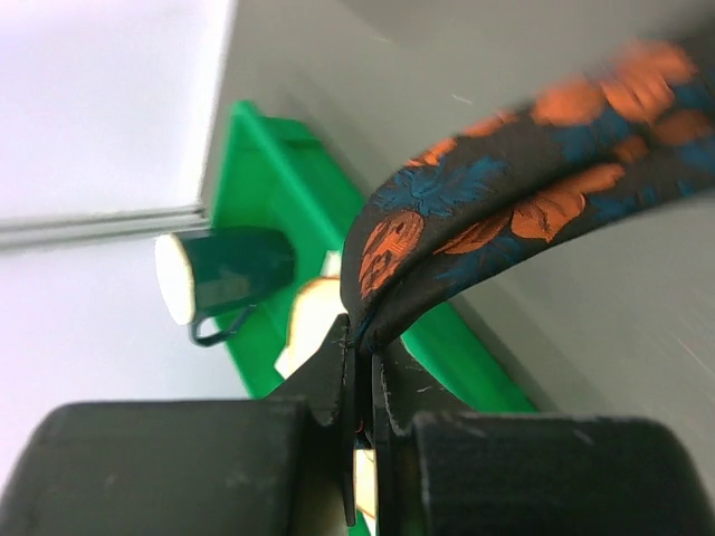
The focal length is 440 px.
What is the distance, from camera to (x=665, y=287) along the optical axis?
198 millimetres

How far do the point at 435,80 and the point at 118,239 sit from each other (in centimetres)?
53.0

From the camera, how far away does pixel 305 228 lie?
42.4 cm

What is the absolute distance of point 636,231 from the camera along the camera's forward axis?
0.666 ft

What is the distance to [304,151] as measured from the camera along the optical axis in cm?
34.8

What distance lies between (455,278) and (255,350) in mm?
397

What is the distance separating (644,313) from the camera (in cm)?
20.6

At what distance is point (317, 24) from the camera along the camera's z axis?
0.362 m

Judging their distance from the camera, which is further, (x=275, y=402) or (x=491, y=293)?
(x=491, y=293)

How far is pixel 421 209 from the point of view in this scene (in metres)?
0.113

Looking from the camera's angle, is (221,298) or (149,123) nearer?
(221,298)

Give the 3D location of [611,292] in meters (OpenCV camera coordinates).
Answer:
(0.124, 0.012, 0.216)

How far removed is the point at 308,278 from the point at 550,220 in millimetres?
341

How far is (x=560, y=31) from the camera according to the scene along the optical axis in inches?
8.45

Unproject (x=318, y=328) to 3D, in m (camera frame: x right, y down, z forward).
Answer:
(-0.038, 0.052, 0.379)

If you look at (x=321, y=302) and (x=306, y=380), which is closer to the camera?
(x=306, y=380)

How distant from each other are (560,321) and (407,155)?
0.151 meters
